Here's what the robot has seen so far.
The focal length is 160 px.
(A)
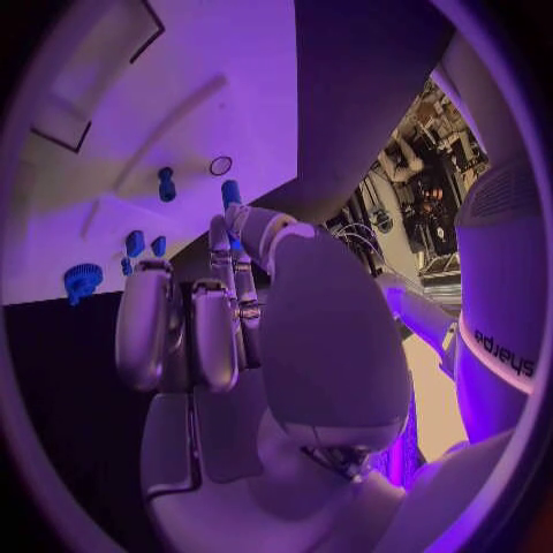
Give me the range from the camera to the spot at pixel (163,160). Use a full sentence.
The spot at pixel (163,160) sits 8.8 cm from the camera.
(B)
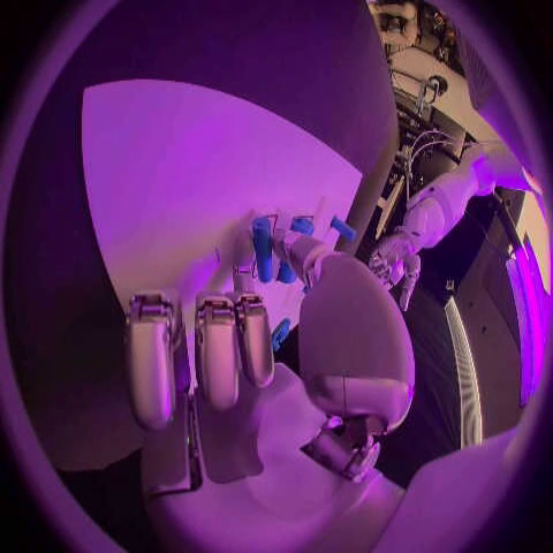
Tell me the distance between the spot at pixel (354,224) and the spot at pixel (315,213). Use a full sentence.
The spot at pixel (315,213) lies at a distance from the spot at pixel (354,224) of about 28.5 cm.
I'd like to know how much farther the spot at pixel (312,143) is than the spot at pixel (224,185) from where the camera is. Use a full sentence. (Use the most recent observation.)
From the viewpoint, the spot at pixel (312,143) is farther than the spot at pixel (224,185) by approximately 3.7 cm.
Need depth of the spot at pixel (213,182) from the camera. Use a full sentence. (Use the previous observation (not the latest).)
Seen from the camera, the spot at pixel (213,182) lies at a depth of 14.4 cm.
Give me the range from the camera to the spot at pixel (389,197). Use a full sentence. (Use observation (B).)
The image puts the spot at pixel (389,197) at a depth of 122.3 cm.
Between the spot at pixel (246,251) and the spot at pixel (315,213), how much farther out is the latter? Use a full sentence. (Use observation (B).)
Along the optical axis, the spot at pixel (315,213) is offset behind the spot at pixel (246,251) by 5.9 cm.
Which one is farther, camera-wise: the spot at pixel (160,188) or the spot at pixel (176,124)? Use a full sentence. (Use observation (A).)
Given the spot at pixel (160,188) and the spot at pixel (176,124), the farther one from the lens is the spot at pixel (160,188).
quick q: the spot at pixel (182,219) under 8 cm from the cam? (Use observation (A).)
No.
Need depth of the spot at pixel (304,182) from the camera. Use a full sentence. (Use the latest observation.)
The distance between the lens and the spot at pixel (304,182) is 16.1 cm.
